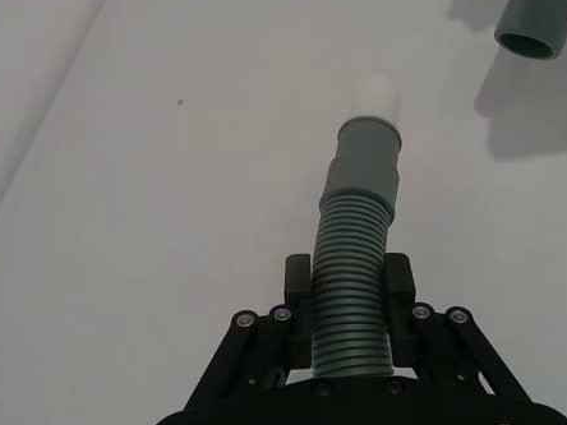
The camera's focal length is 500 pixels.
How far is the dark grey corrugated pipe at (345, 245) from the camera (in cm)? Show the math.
Real size ≈ 2.2 cm
Edges: (315, 245), (385, 247)
Size in the image = √((385 - 315)² + (247 - 245)²) = 70 px
Depth = focal length × real size / size in the image = 500 × 2.2 / 70 = 15.7 cm
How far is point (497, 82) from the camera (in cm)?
26.1
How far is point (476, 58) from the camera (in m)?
0.274
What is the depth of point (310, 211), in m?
0.281
